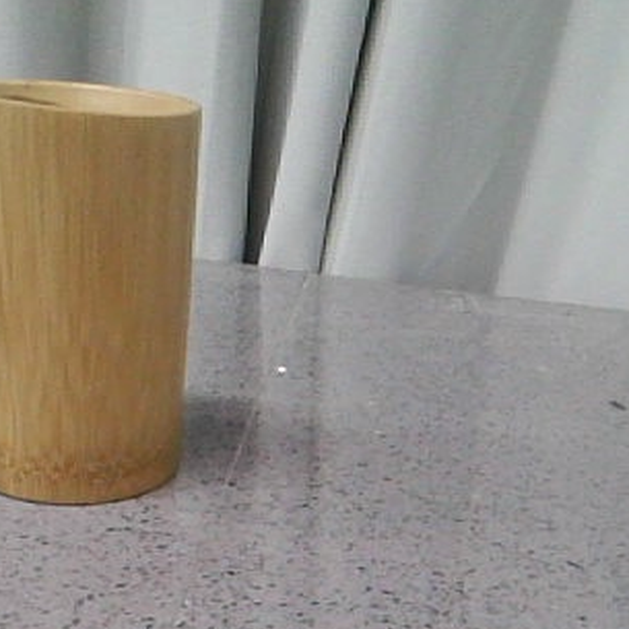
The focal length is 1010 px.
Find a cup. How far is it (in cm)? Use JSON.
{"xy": [73, 178], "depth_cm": 29.7}
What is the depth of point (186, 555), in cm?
32.1
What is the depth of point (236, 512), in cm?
35.2
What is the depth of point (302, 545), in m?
0.34
